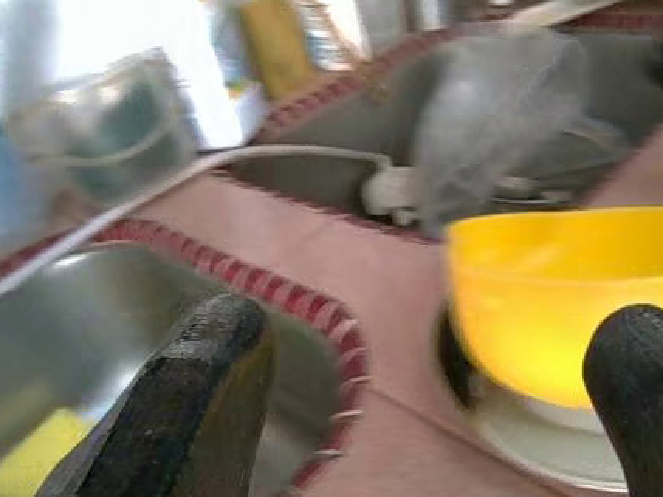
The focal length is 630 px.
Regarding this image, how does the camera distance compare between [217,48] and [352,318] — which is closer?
[352,318]

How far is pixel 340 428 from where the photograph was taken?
0.267m

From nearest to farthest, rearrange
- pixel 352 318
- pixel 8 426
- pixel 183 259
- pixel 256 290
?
pixel 352 318, pixel 256 290, pixel 183 259, pixel 8 426

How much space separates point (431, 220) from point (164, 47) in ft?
0.957

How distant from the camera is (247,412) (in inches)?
3.53

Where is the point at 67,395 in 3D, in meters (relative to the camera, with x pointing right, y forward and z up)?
(-0.213, 0.514, -0.119)

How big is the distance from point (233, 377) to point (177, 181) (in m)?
0.452

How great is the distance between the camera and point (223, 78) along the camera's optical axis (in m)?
0.535

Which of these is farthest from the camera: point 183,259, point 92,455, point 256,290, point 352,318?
point 183,259

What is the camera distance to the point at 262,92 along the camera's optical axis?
0.653 metres

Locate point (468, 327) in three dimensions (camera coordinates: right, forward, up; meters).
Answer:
(0.044, 0.199, -0.026)

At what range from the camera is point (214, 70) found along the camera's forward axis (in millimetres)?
529

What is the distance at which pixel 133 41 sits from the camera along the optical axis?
53.4cm

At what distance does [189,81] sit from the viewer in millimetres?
535

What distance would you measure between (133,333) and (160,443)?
47.8cm

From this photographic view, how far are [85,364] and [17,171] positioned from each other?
0.158 m

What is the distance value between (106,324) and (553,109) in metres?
0.497

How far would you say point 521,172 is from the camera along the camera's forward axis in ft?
2.179

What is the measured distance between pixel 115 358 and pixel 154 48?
25.5 centimetres

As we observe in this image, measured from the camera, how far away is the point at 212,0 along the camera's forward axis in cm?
52.3

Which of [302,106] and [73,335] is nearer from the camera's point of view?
[73,335]

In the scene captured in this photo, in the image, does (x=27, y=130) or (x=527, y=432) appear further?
(x=27, y=130)

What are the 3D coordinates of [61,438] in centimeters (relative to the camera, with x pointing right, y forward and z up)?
(-20.8, 48.7, -14.7)
